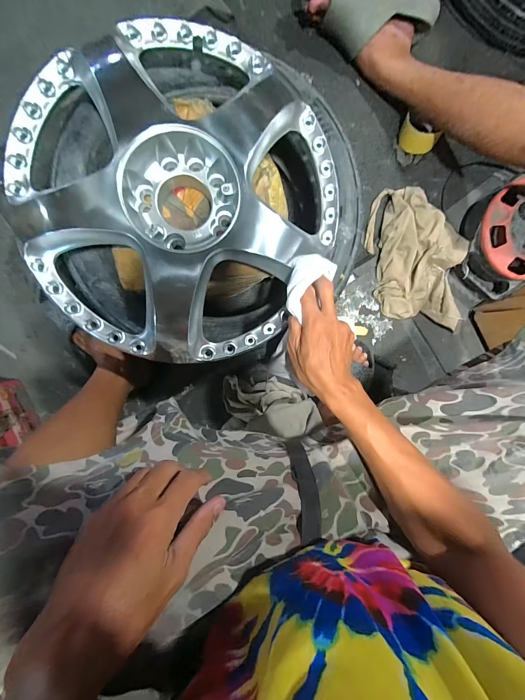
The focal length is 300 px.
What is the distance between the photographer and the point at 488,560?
273 mm

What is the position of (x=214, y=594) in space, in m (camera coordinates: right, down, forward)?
(-0.043, 0.226, 0.271)

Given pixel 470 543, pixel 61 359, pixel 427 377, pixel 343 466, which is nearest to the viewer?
pixel 470 543

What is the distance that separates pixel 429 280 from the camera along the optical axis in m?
0.69

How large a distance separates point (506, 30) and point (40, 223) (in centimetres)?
96.0

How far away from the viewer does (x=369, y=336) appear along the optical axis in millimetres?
691

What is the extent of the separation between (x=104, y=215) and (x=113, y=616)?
45.4 cm

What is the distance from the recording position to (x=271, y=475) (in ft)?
1.18

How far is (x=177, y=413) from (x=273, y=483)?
16.9 cm

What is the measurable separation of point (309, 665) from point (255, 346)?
1.114 feet

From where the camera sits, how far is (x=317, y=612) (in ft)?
0.64

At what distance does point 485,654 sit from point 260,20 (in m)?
0.97

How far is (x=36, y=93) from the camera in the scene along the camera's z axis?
381mm

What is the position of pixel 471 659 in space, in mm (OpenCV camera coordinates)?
(131, 194, 184)

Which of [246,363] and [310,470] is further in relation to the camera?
[246,363]

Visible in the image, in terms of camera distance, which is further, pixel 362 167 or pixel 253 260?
pixel 362 167

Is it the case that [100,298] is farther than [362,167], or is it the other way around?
[362,167]

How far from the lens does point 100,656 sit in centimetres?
16.8

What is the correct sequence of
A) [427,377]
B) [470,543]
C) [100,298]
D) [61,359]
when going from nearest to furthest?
[470,543]
[100,298]
[61,359]
[427,377]

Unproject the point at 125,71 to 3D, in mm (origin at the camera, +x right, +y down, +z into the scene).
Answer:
(-160, -325, 357)

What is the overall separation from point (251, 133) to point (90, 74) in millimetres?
197

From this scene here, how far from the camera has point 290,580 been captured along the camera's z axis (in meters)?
0.24

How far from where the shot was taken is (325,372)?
1.238ft
